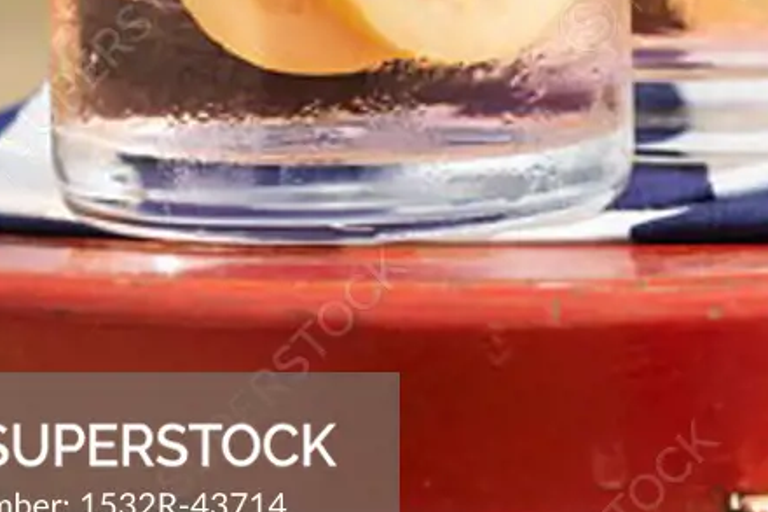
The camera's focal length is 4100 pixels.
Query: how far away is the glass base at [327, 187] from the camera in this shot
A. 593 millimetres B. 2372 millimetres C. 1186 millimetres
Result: A. 593 millimetres
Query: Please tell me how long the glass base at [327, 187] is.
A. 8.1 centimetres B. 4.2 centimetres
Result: A. 8.1 centimetres
